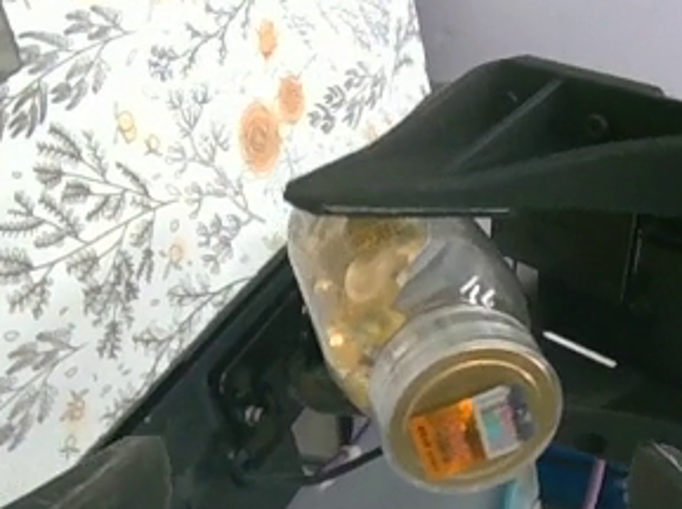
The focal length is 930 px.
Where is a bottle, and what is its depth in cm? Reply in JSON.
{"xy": [416, 307], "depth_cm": 20.3}
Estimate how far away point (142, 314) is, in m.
0.439
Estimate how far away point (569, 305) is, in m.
0.276
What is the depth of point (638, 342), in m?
0.261
